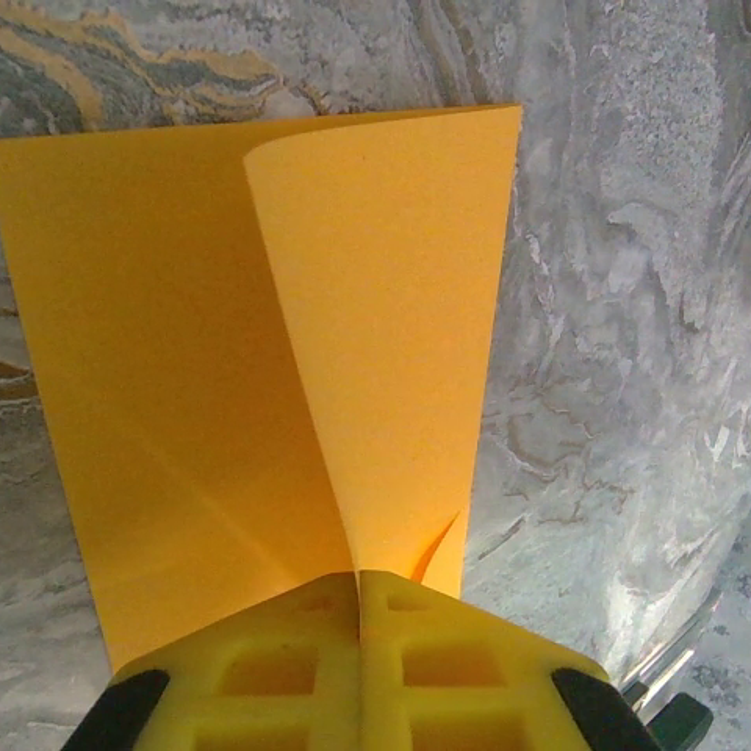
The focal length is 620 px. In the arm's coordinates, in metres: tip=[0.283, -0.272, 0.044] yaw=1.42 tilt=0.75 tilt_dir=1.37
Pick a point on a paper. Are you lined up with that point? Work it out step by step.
Paper: at (257, 301)
Where the gripper would land if lowered vertically: (247, 514)
Error right in the picture: about 0.005 m
Error up in the picture: about 0.040 m
Picture right, in the arm's axes = (cos(yaw), sin(yaw)) = (cos(1.42), sin(1.42)) = (0.150, 0.989)
Picture up, in the arm's axes = (-sin(yaw), cos(yaw)) = (-0.989, 0.150)
Move = error right * picture right + error up * picture up = 0.005 * (0.150, 0.989) + 0.040 * (-0.989, 0.150) = (-0.039, 0.011) m
Goal = tip + move = (0.283, -0.272) + (-0.039, 0.011) = (0.244, -0.261) m
Distance to move = sqrt((-0.039)^2 + 0.011^2) = 0.041 m
Lined up (within 0.02 m)? 0.041 >= 0.02, so no
